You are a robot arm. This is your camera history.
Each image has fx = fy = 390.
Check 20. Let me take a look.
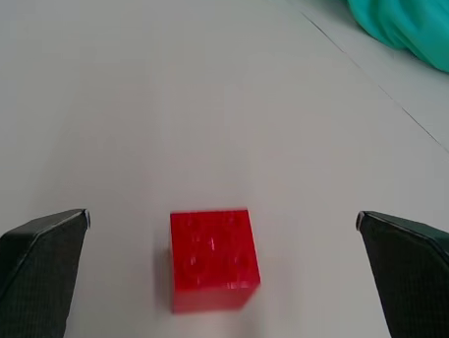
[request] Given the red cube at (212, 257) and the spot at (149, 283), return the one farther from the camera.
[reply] the spot at (149, 283)
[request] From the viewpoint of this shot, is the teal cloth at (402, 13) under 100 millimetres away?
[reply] no
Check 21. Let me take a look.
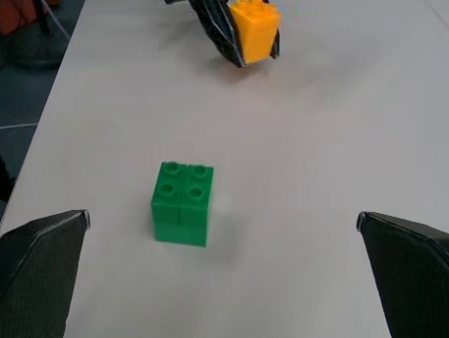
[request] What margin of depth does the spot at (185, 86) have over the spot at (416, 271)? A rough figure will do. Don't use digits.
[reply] two hundred thirty-nine millimetres
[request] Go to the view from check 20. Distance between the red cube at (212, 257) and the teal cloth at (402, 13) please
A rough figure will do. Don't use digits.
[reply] two hundred fifty-six millimetres
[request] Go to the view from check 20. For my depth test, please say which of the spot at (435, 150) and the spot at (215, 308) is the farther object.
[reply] the spot at (435, 150)
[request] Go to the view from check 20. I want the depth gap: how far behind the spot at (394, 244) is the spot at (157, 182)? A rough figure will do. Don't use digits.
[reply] one hundred nine millimetres
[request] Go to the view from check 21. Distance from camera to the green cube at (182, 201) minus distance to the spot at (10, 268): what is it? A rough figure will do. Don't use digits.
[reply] one hundred thirty-two millimetres
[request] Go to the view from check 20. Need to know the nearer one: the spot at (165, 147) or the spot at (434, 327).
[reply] the spot at (434, 327)
